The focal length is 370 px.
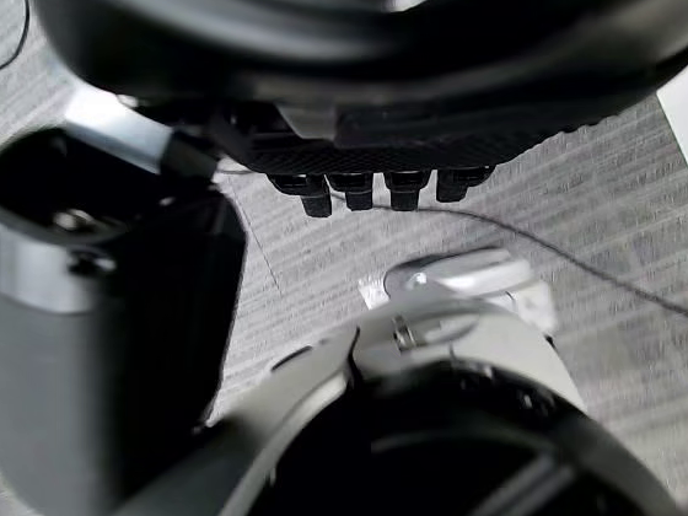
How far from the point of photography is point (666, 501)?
8.0 cm

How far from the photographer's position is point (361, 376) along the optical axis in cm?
11.1

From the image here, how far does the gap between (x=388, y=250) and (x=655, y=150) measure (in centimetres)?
41.9

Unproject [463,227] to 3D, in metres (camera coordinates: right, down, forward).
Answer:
(0.192, -0.048, 0.591)

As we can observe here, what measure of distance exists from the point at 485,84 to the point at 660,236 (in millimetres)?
652

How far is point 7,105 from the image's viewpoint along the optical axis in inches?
30.67

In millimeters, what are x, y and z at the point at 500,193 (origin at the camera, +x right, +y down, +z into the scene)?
(245, -101, 575)

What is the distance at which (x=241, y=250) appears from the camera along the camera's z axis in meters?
0.08

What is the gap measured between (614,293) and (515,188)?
219 mm

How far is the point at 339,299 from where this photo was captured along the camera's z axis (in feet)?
2.12

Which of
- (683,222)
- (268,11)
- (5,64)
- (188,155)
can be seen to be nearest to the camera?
(268,11)

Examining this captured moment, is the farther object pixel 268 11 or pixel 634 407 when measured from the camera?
pixel 634 407

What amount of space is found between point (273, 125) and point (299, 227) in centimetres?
60.2

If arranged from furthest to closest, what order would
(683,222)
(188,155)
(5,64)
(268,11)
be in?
(5,64) > (683,222) > (188,155) > (268,11)

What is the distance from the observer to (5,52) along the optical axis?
2.557ft

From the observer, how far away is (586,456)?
0.289 feet

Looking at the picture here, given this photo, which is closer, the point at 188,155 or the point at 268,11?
the point at 268,11

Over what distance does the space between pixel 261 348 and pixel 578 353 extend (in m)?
0.53

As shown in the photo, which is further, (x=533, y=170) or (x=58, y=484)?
(x=533, y=170)

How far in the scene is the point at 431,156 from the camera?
0.250 feet

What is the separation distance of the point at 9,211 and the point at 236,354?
0.69 m

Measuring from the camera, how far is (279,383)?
9.4 cm

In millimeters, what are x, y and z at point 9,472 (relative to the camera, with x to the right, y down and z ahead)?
(-63, 40, 70)
